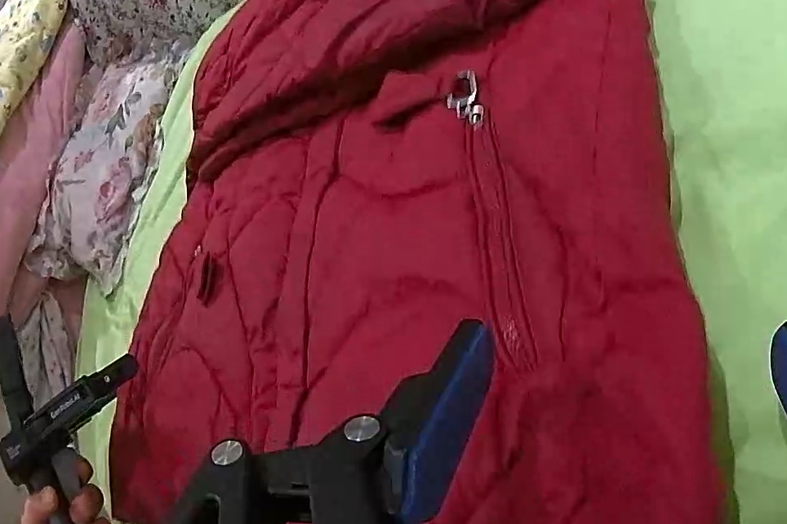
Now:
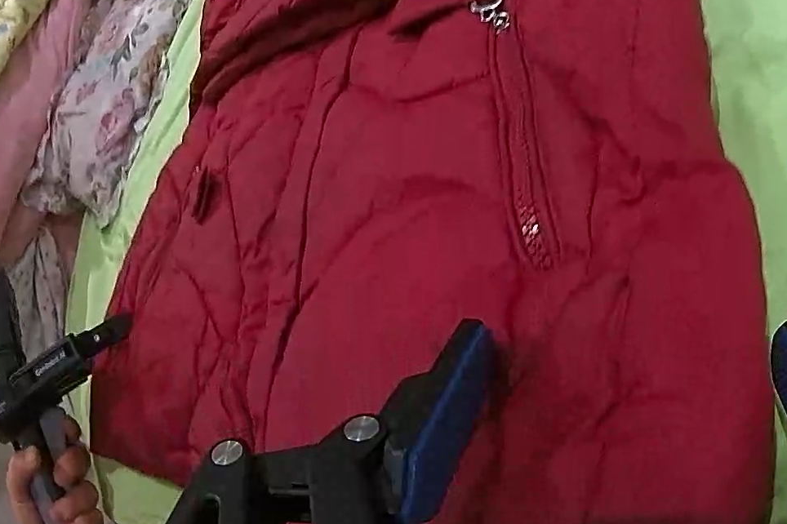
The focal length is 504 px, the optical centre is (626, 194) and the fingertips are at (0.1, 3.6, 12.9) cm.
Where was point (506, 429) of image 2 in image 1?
[501, 513]
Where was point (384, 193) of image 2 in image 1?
[378, 290]
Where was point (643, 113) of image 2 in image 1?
[607, 218]
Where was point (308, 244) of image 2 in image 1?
[311, 334]
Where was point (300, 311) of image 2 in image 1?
[309, 396]
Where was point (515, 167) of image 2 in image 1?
[494, 269]
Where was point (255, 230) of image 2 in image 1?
[260, 316]
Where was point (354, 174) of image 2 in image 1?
[349, 268]
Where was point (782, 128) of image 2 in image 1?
[738, 223]
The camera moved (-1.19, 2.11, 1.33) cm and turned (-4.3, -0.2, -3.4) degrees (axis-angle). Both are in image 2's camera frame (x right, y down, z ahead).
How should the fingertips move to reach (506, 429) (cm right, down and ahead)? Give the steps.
Same point in image 1: (501, 513)
Lens distortion: too large to triangulate
Depth ≈ 12.2 cm
Right of the camera ≈ -3.2 cm
Down from the camera ≈ 6.3 cm
Offset = (right, down, depth) - fingertips = (-3.2, 6.3, 12.2) - (0.1, 3.6, 12.9) = (-3.3, 2.7, -0.7) cm
Between the fingers? no
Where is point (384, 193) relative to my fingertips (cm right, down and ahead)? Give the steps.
Same point in image 1: (378, 290)
Lens distortion: too large to triangulate
Depth ≈ 19.2 cm
Right of the camera ≈ -10.1 cm
Down from the camera ≈ 0.0 cm
Offset = (right, down, depth) - fingertips = (-10.1, 0.0, 19.2) - (0.1, 3.6, 12.9) = (-10.2, -3.6, 6.3) cm
Between the fingers? no
